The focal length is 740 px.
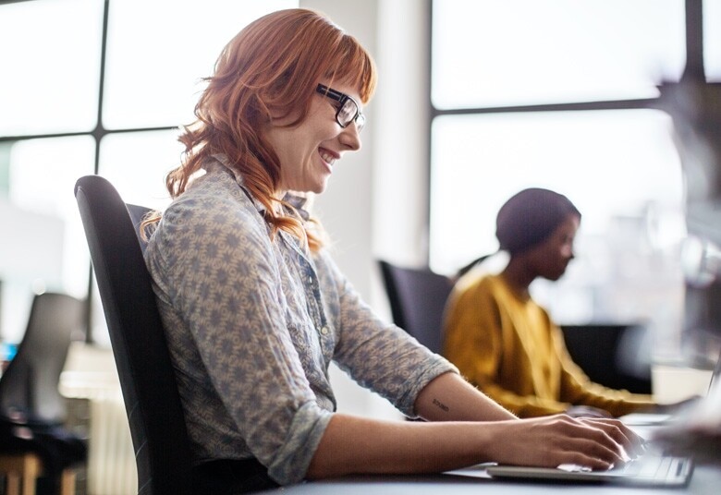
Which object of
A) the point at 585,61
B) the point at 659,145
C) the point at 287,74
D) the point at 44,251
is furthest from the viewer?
the point at 44,251

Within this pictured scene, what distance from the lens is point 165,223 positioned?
2.82ft

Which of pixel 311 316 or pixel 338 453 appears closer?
pixel 338 453

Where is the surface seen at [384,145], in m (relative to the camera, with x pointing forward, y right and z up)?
(2.97, 0.10, 0.41)

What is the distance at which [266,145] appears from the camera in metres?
1.06

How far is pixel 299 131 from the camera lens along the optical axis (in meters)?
1.08

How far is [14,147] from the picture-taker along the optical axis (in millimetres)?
4000

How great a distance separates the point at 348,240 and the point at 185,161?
6.00ft

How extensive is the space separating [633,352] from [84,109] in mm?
3032

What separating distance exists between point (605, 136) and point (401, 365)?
7.40 ft

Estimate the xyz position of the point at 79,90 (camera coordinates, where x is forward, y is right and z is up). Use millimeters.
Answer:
(3889, -1469, 818)

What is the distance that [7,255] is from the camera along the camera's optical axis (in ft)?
12.2

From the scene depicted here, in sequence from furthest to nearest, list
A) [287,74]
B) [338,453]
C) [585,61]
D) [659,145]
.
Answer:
[585,61], [287,74], [338,453], [659,145]

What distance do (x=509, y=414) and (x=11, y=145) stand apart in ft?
12.1

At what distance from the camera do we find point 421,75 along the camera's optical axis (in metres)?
3.30

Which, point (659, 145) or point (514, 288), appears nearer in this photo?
point (659, 145)

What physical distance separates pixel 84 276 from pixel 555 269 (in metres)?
2.63

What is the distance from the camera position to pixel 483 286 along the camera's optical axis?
1914 mm

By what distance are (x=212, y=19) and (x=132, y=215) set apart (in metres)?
2.96

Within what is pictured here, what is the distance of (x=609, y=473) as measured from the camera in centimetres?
66

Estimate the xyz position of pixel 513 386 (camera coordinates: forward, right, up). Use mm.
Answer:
(1961, 403, -366)

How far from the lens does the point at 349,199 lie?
9.50ft

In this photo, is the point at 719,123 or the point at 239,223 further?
the point at 239,223
